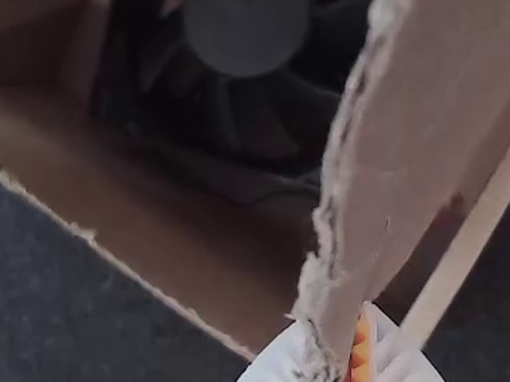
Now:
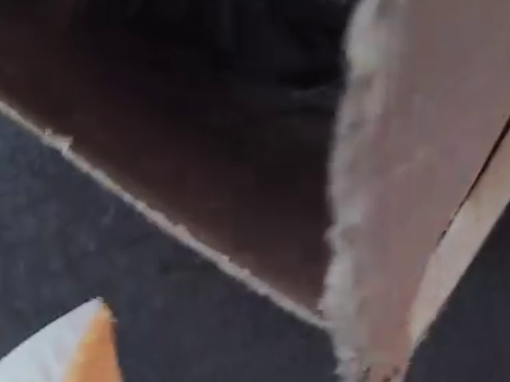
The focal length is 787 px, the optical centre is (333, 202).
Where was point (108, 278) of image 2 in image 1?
[105, 336]
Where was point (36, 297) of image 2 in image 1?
[39, 350]
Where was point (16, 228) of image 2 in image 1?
[21, 286]
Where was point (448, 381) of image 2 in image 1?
out of view
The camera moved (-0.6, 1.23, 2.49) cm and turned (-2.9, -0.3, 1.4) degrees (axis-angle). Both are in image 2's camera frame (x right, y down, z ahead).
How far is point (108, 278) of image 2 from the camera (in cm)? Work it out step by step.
In image 1: (105, 336)
Lens distortion: too large to triangulate
Depth ≈ 25.6 cm
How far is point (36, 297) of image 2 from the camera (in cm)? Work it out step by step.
In image 1: (39, 350)
Lens distortion: too large to triangulate
Depth ≈ 26.8 cm
